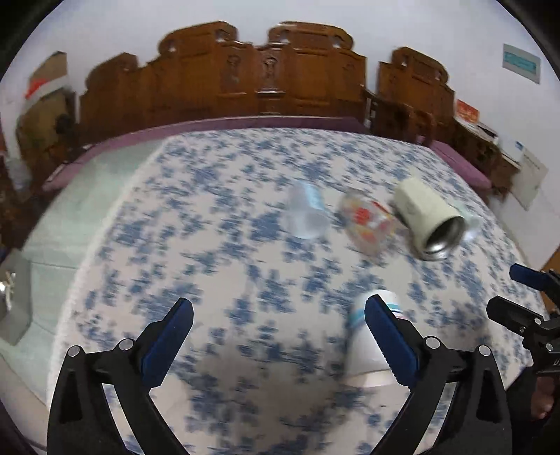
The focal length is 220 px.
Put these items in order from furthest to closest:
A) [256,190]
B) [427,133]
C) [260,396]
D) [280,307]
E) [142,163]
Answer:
1. [427,133]
2. [142,163]
3. [256,190]
4. [280,307]
5. [260,396]

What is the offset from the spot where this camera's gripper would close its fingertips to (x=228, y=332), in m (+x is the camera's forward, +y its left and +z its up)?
(0.081, 0.055, -0.067)

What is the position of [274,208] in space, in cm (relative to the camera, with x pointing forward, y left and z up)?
(35.3, 0.8, 4.8)

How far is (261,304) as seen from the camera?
23.7cm

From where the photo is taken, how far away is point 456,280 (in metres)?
0.256

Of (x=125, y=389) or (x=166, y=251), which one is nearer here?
(x=125, y=389)

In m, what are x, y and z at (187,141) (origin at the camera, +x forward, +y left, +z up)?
(0.561, 0.277, 0.290)

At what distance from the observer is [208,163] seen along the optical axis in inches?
18.17

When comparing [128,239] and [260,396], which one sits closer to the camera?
[260,396]

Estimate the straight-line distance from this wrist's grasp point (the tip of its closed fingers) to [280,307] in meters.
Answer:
0.114

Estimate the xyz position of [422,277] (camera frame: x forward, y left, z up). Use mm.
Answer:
(263, -210, -59)

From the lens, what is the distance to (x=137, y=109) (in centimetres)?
101.6

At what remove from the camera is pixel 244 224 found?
325 millimetres

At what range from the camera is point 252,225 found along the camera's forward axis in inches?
12.75

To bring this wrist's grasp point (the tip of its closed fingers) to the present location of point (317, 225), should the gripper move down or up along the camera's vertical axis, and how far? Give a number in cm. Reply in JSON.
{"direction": "up", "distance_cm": 5.1}

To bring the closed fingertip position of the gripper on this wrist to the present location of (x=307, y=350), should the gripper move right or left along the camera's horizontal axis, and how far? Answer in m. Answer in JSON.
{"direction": "right", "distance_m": 0.029}

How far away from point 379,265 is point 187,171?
0.423 metres

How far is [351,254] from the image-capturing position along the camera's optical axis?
0.292 meters

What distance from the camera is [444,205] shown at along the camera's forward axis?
24.7 centimetres

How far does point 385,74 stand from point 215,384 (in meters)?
1.649

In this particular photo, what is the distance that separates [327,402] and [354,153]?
1.827 ft

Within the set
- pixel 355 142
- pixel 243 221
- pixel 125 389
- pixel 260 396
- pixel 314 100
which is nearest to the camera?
pixel 125 389

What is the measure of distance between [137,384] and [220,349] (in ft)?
0.549

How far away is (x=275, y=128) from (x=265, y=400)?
2.253 feet

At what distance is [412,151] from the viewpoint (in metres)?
0.609

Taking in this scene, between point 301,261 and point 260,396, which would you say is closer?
point 260,396

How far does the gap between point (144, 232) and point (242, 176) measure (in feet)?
0.724
